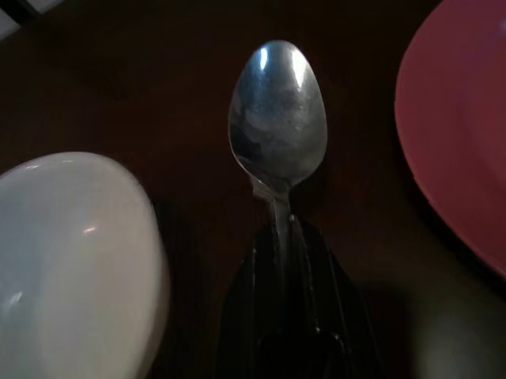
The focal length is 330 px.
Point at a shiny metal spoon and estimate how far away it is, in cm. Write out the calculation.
Pixel: (277, 114)
Opposite edges: (243, 167), (323, 157)
Apparent size = √((323 - 243)² + (167 - 157)²) = 81 px
Actual size ≈ 3.0 cm
Distance from the camera = focal length · actual size / apparent size = 330 · 3.0 / 81 = 12.2 cm
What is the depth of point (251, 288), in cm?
7.5
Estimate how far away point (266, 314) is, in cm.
6.9
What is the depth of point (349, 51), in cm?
18.6
